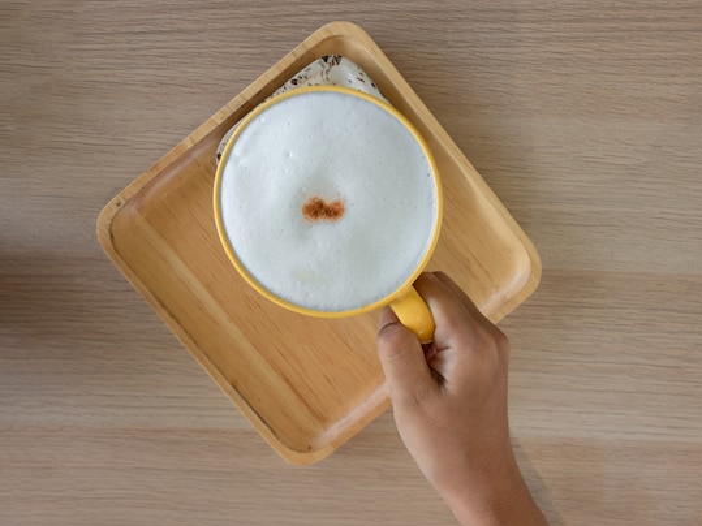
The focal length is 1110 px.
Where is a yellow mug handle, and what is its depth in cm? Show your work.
Position in the image: (414, 314)
Opposite edges: (401, 294), (431, 341)
Apparent span = sqrt((431 - 401)^2 + (341 - 294)^2) = 56 px
Physical span ≈ 2.8 cm
Distance = focal length * physical span / apparent span = 1110 * 2.8 / 56 = 55.5 cm
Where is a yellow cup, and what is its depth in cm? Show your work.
Position in the image: (399, 294)
Opposite edges: (248, 115), (433, 333)
Apparent span = sqrt((433 - 248)^2 + (333 - 115)^2) = 286 px
Physical span ≈ 14.6 cm
Distance = focal length * physical span / apparent span = 1110 * 14.6 / 286 = 56.7 cm
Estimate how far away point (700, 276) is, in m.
0.69
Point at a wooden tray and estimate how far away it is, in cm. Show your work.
Position in the image: (274, 339)
Opposite edges: (149, 300), (516, 225)
Apparent span = sqrt((516 - 149)^2 + (300 - 225)^2) = 375 px
Physical span ≈ 22.1 cm
Distance = focal length * physical span / apparent span = 1110 * 22.1 / 375 = 65.4 cm
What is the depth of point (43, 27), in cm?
65.9
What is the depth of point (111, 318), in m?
0.67
